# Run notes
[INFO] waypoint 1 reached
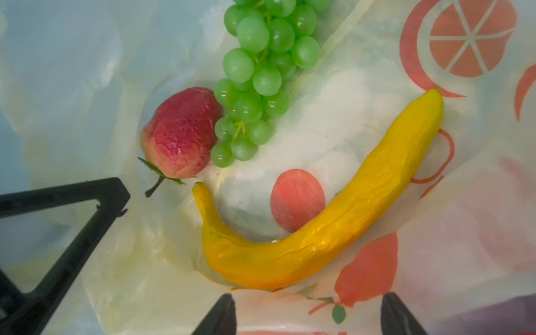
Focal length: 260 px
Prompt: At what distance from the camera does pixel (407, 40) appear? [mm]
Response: Somewhere near 150 mm.

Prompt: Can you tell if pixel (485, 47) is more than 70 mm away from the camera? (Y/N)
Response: Y

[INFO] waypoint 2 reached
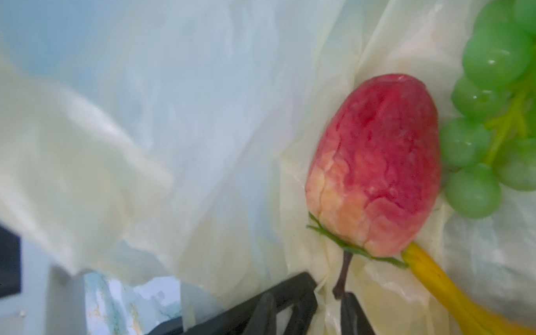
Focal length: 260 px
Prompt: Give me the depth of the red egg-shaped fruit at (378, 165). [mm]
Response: Estimated at 81 mm.

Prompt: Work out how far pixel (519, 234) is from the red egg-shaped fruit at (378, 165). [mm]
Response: 68 mm

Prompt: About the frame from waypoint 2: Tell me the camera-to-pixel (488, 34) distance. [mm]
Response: Maybe 69 mm.

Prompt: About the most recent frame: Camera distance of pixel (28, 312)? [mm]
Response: About 91 mm from the camera.

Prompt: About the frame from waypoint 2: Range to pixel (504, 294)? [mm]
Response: Estimated at 95 mm.

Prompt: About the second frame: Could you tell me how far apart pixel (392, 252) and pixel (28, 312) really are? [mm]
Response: ~114 mm

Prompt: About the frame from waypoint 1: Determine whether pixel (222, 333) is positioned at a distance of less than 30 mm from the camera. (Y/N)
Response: N

